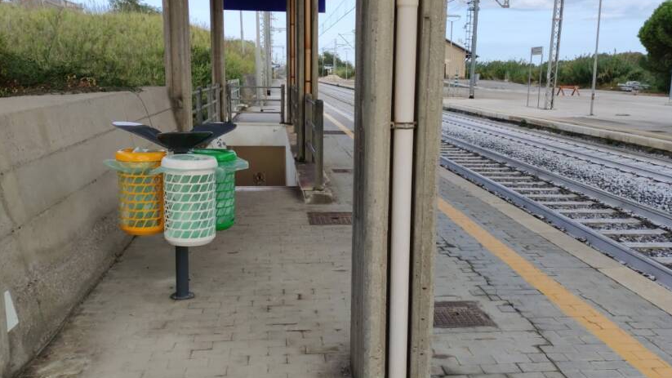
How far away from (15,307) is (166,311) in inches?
43.0

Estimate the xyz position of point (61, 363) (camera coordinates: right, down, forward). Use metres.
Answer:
(-1.57, 1.00, 3.63)

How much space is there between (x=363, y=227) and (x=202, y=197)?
145 centimetres

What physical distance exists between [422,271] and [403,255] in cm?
12

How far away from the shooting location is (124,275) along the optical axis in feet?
17.0

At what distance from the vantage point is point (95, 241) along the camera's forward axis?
508 centimetres

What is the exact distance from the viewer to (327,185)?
29.7ft

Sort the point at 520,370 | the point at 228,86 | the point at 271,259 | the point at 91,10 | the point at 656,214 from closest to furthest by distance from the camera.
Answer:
1. the point at 520,370
2. the point at 271,259
3. the point at 656,214
4. the point at 228,86
5. the point at 91,10

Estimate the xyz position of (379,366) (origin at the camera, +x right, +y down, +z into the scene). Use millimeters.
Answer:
(216, 879, 3067)

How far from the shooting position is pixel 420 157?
294cm

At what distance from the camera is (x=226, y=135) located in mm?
15827

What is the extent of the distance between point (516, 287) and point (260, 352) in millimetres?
2290

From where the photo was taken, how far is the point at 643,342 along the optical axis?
3994 millimetres

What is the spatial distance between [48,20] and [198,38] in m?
10.5

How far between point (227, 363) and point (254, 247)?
2.41 m

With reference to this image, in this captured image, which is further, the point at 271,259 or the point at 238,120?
the point at 238,120

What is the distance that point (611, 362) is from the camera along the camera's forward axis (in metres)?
3.69

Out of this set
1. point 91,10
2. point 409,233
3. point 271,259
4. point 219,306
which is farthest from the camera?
point 91,10

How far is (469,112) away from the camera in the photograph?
26540 mm

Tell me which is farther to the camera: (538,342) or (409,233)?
(538,342)

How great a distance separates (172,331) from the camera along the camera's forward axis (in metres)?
4.07

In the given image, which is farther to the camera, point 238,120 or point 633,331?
point 238,120

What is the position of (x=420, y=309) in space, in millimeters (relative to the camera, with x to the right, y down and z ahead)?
(417, 598, 3051)
